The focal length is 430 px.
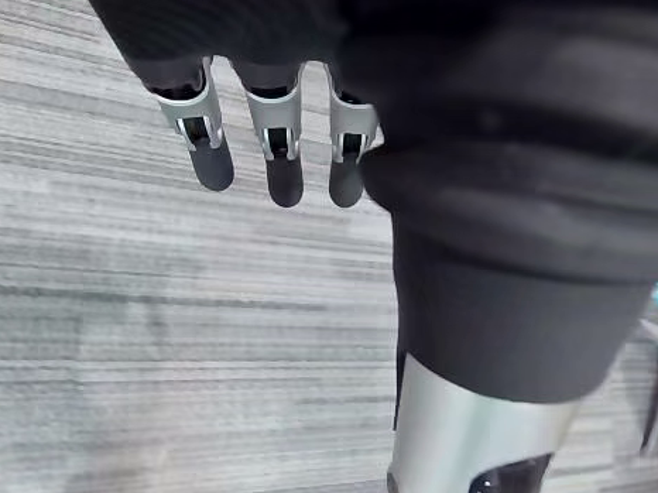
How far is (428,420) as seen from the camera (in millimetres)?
79

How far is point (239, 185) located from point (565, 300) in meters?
0.56

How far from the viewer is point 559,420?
7.4 cm

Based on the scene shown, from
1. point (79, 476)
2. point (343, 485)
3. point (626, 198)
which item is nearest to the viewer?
point (626, 198)

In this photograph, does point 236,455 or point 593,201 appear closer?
point 593,201

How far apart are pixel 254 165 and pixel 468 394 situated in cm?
55.7

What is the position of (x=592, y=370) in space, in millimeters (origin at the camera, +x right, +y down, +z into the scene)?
(45, 21, 69)

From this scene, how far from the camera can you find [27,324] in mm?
493

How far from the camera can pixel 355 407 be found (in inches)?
23.78

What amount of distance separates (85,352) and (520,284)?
1.814 feet

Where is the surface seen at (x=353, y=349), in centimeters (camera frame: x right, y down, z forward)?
(3.6, 15.1, 61.4)

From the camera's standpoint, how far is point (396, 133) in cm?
6.5

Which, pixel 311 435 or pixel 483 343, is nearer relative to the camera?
pixel 483 343

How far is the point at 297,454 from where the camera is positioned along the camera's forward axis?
0.57m

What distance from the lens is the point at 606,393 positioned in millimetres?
785

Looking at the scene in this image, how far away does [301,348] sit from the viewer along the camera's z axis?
0.59 metres

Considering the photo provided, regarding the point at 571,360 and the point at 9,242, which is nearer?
the point at 571,360

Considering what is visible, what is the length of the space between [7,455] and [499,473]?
0.57 metres

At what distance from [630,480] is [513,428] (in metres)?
1.00

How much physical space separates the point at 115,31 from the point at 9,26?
23.25 inches

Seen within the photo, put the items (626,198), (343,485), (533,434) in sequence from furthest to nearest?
(343,485)
(533,434)
(626,198)

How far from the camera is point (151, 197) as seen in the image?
55.0 cm

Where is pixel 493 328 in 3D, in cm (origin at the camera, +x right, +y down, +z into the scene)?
(2.6, 1.3, 6.4)
